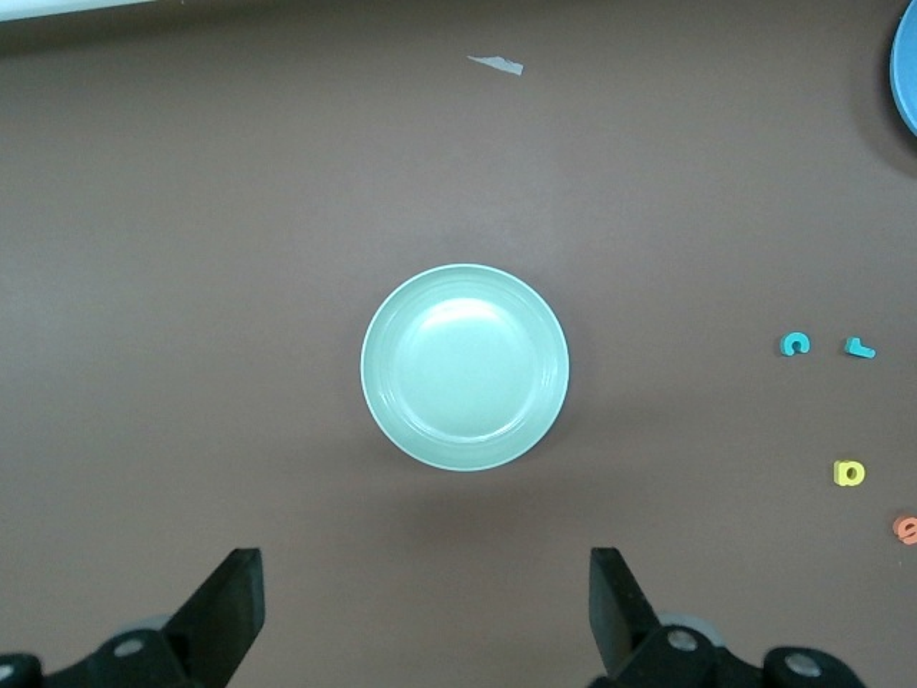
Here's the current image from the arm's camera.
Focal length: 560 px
How far should I advance the hand so its fingertips are level with the green plate at pixel [466, 359] (millimetres)? 383
The green plate at pixel [466, 359] — how much sideways and how much up or down to line up (millimetres)? 13 to the right, 20 up
